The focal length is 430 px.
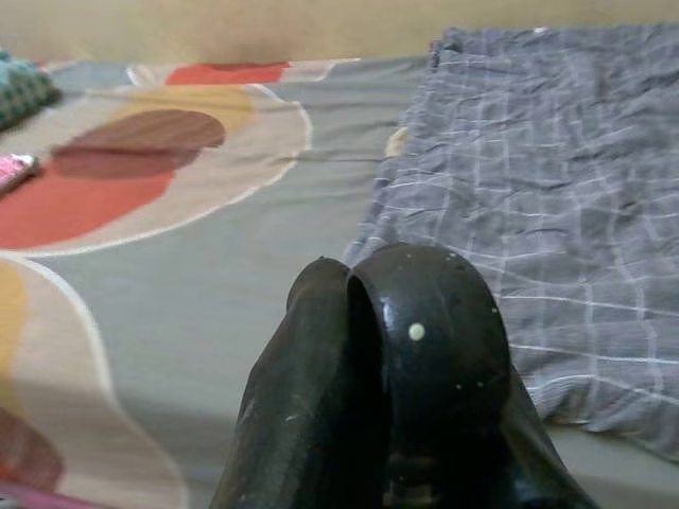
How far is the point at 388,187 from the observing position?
518 millimetres

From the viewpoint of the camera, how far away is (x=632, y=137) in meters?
0.551

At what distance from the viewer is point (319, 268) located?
0.297 feet

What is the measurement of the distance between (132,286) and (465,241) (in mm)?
345

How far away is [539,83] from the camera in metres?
0.703

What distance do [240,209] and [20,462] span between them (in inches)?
14.36

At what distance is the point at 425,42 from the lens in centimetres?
90.6

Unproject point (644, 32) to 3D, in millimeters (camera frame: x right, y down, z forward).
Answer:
(544, -384, 785)

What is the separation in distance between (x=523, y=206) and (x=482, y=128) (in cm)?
18.2

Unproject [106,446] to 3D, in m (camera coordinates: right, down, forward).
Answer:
(-0.220, 0.189, 0.415)

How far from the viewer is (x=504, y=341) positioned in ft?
0.231

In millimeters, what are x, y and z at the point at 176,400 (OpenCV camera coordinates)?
(-136, 128, 367)

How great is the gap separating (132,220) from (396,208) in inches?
13.13

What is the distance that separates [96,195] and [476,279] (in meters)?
0.650

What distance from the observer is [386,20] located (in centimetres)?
89.3

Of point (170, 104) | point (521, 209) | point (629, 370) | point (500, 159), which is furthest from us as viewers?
point (170, 104)

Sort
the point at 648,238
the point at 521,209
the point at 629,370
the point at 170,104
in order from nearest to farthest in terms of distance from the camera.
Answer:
1. the point at 629,370
2. the point at 648,238
3. the point at 521,209
4. the point at 170,104

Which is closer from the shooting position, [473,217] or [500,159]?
[473,217]

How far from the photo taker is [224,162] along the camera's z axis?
65.1 cm

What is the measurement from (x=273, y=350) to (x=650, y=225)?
0.480m

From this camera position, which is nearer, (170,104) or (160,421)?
(160,421)

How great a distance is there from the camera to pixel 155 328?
0.413 metres

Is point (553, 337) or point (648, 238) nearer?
point (553, 337)
